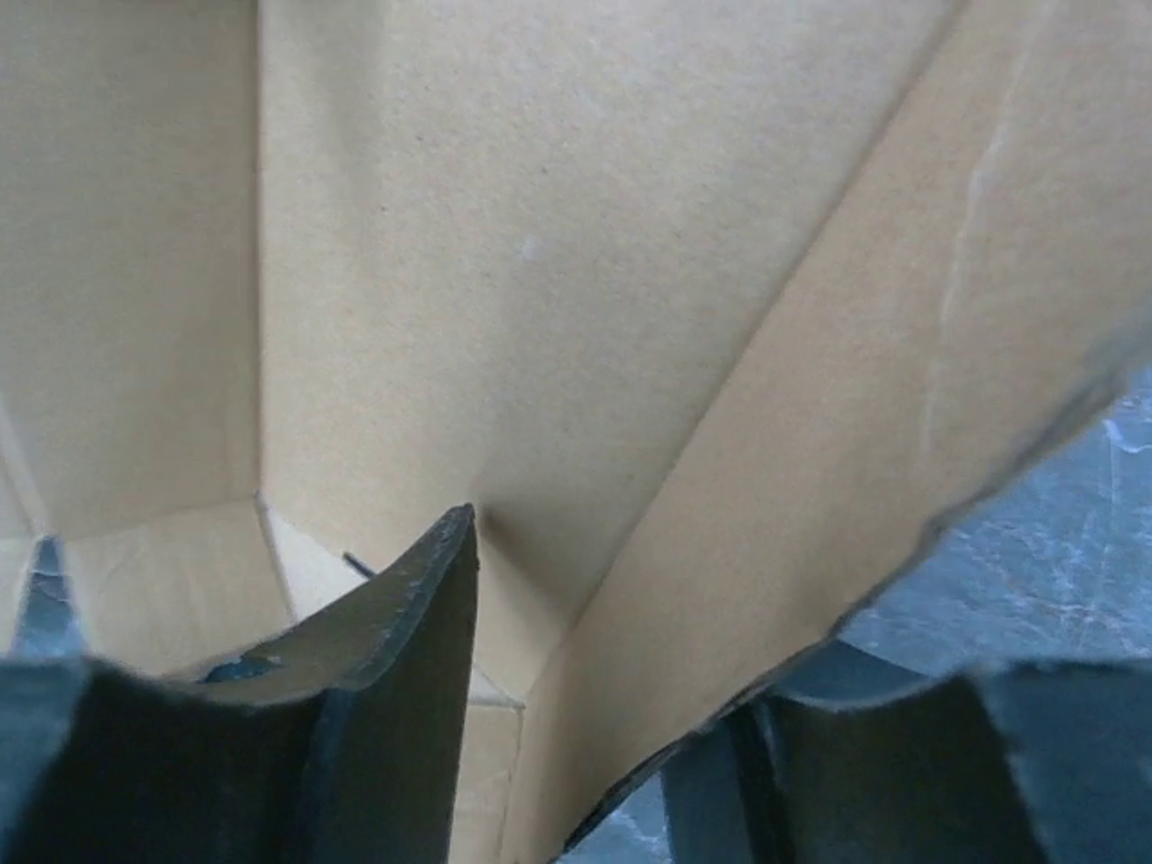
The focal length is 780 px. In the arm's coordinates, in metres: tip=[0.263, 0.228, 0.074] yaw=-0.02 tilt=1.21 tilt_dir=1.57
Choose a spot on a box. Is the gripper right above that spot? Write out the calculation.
Box: at (672, 278)
Spot straight below the gripper: (556, 521)
Error right in the image ≈ 0.019 m
Error up in the image ≈ 0.020 m
Image right, in the arm's axes = (cos(yaw), sin(yaw)) = (cos(-0.02), sin(-0.02)) = (1.000, -0.020)
Image up, in the arm's axes = (-sin(yaw), cos(yaw)) = (0.020, 1.000)
Move = error right · image right + error up · image up = 0.019 · (1.000, -0.020) + 0.020 · (0.020, 1.000) = (0.019, 0.020) m
Target = tip + move = (0.263, 0.228) + (0.019, 0.020) = (0.282, 0.248) m
Distance to move = √(0.019² + 0.020²) = 0.028 m
Lined up (within 0.02 m)? 0.028 ≥ 0.02, so no
